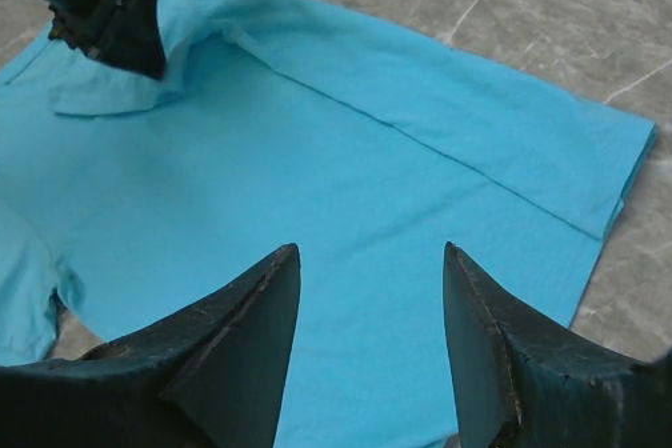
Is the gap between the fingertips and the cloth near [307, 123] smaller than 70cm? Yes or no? Yes.
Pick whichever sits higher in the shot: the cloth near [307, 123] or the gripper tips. The cloth near [307, 123].
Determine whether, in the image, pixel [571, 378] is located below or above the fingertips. Below.
